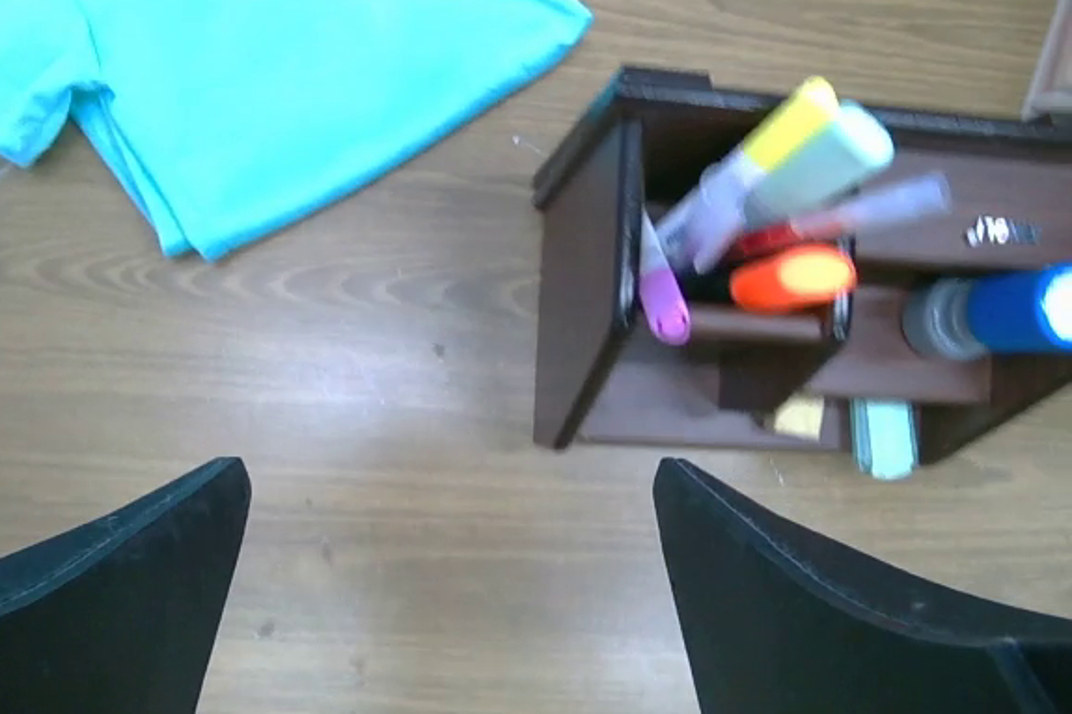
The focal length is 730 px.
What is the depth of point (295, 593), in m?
0.353
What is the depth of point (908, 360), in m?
0.303
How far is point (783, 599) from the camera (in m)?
0.089
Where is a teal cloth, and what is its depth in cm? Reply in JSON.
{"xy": [248, 71], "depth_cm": 35.4}
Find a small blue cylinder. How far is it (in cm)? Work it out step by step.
Location: (1020, 310)
Opposite edges: (1019, 273), (1019, 351)
Span in the image = 351 − 273 = 78 px
True span ≈ 2.8 cm
Depth = focal length × true span ÷ span in the image = 730 × 2.8 ÷ 78 = 26.2 cm
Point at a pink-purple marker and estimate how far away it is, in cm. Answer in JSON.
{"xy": [664, 304], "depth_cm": 22.9}
